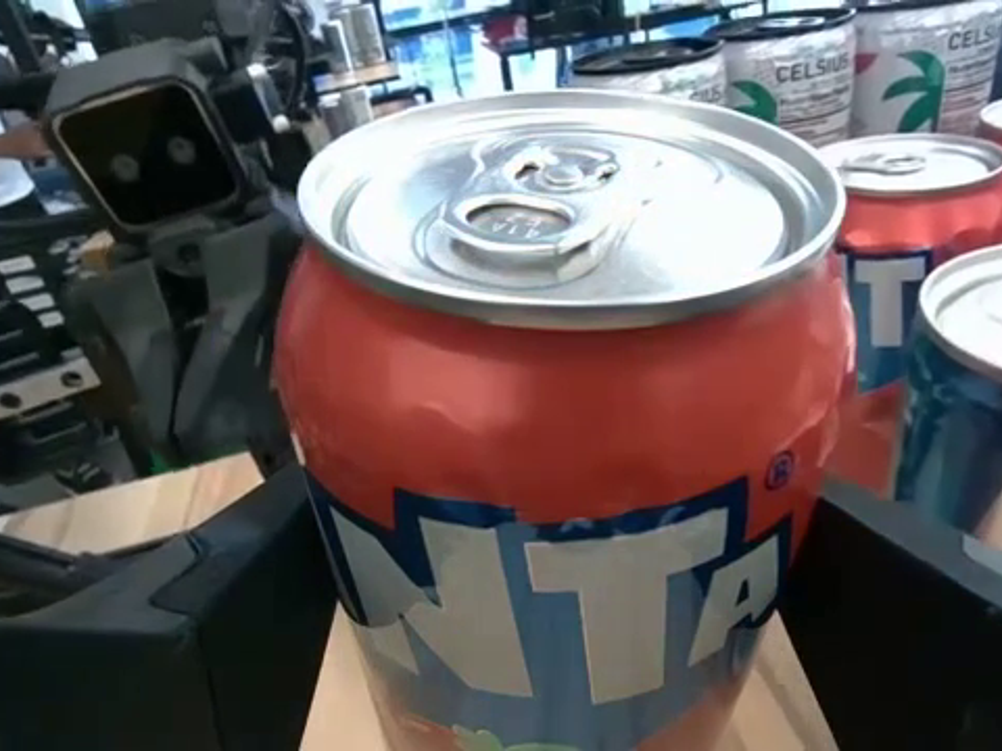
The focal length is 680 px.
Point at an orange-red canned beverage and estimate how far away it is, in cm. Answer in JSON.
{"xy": [560, 418], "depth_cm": 5.9}
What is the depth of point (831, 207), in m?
0.066
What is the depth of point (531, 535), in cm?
6.2
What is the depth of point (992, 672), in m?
0.060
